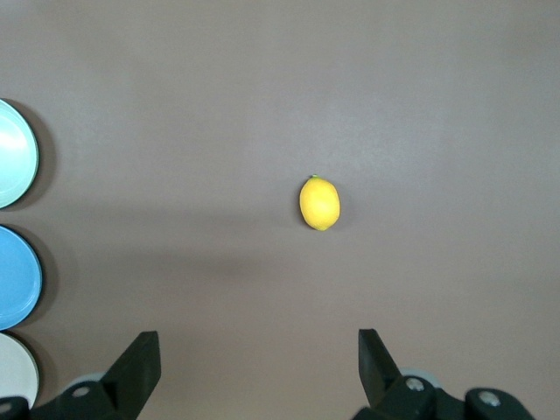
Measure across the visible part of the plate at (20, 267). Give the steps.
Actual span ≈ 15.7 cm
Opposite edges: (20, 321), (21, 237)
Span in the image = √((21 - 20)² + (321 - 237)²) = 84 px
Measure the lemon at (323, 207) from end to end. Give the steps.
Actual span ≈ 7.7 cm
Opposite edges: (303, 187), (336, 220)
Span in the image = √((336 - 303)² + (220 - 187)²) = 47 px
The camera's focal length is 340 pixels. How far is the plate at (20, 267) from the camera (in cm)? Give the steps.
Distance from the camera = focal length × actual span / span in the image = 340 × 15.7 / 84 = 63.5 cm
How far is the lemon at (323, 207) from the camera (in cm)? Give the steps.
Distance from the camera = focal length × actual span / span in the image = 340 × 7.7 / 47 = 55.7 cm
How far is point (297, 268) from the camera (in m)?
0.606
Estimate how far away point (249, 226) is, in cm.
60.0
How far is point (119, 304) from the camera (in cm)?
62.5
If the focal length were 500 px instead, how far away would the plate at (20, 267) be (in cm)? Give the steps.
Distance from the camera = focal length × actual span / span in the image = 500 × 15.7 / 84 = 93.5 cm
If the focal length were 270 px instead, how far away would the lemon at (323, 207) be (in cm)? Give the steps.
Distance from the camera = focal length × actual span / span in the image = 270 × 7.7 / 47 = 44.2 cm
